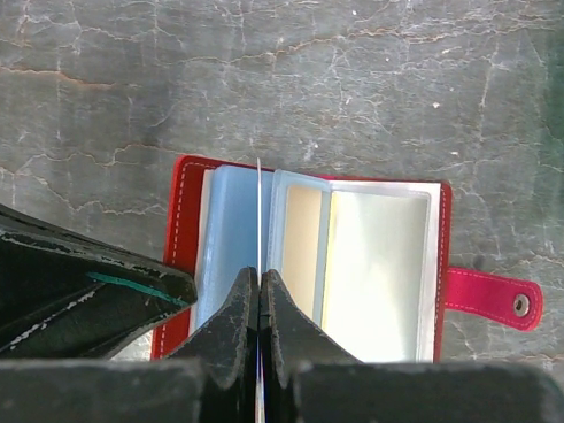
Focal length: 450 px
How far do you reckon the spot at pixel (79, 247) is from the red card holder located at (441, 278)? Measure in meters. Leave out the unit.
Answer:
0.161
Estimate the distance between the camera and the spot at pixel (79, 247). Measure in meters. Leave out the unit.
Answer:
0.140
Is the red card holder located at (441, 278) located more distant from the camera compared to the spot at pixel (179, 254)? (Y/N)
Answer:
Y
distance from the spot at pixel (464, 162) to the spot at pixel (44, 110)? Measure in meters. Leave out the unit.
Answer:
0.224
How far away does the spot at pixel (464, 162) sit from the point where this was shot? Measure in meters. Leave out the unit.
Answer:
0.232
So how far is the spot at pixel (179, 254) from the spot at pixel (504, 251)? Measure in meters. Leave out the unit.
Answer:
0.164
